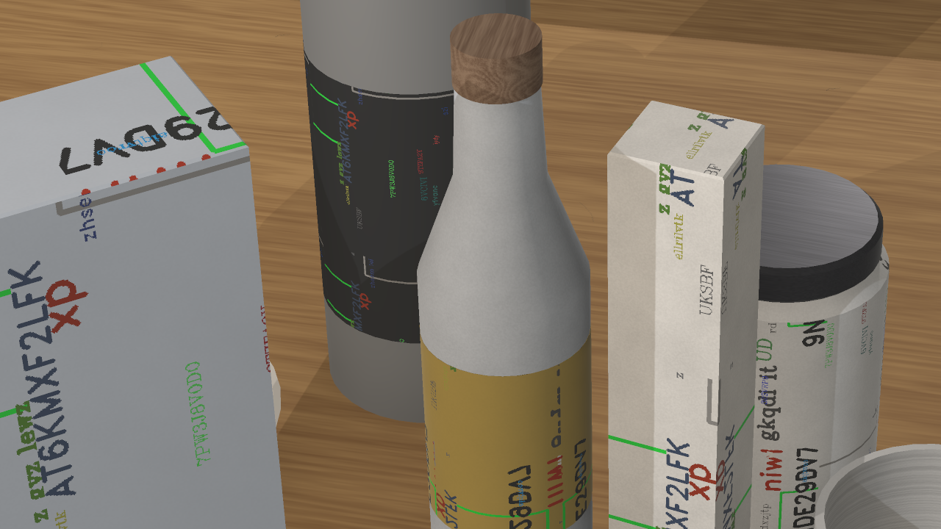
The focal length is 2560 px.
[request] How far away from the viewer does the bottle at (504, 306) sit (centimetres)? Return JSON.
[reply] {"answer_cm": 85.9}
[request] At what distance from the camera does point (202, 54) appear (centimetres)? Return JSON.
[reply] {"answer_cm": 129.4}
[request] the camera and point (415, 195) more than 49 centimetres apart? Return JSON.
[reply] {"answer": true}
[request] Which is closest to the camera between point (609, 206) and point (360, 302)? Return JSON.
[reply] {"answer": "point (609, 206)"}
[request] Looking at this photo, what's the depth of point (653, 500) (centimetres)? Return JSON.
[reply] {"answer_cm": 90.8}
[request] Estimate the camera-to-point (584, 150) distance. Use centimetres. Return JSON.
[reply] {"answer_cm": 120.7}
